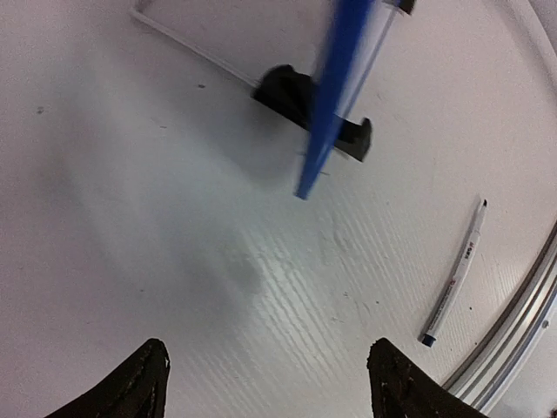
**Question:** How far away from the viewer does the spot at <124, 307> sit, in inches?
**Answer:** 5.4 in.

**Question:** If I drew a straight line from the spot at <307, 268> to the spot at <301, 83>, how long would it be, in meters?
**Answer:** 0.102 m.

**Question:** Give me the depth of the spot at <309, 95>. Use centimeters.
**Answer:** 14.2 cm.

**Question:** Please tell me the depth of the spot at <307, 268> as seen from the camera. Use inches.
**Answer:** 6.6 in.

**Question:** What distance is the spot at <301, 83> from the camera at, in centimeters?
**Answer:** 13.8 cm.

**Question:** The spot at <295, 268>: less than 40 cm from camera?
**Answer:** Yes.

